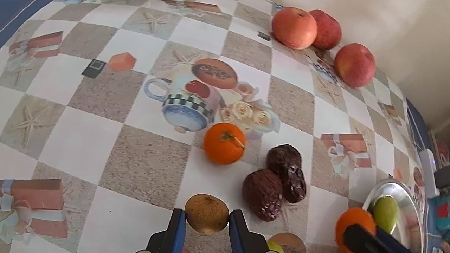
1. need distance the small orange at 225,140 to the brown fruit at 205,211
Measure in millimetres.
About 71 mm apart.
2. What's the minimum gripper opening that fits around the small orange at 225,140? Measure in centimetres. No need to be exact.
Best guess: 3 cm.
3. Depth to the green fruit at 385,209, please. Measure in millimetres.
About 197 mm from the camera.
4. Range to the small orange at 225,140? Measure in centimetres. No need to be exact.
That's 17 cm.
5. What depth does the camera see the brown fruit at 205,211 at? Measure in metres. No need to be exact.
Looks like 0.12 m.
